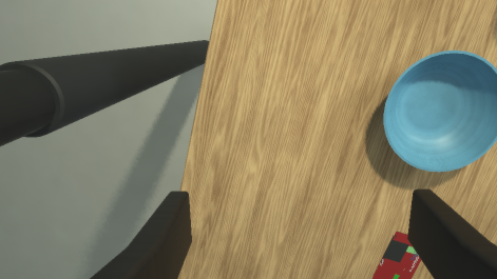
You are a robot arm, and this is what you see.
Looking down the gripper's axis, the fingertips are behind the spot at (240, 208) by 28.0 cm.
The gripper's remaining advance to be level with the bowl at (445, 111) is 27.3 cm.
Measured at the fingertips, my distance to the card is 41.3 cm.
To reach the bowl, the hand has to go right.
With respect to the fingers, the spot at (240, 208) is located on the left.
